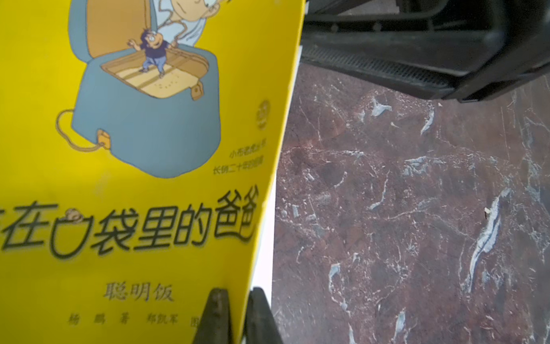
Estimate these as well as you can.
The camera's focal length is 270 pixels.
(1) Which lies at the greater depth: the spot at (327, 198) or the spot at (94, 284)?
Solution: The spot at (327, 198).
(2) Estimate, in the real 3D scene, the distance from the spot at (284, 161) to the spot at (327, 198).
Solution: 3.8 centimeters.
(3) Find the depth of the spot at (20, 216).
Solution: 9.0 centimeters.
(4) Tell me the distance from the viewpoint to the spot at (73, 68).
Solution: 10.6 centimeters.
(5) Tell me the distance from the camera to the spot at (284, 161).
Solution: 17.0 centimeters.
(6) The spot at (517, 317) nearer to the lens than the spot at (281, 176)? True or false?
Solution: False.
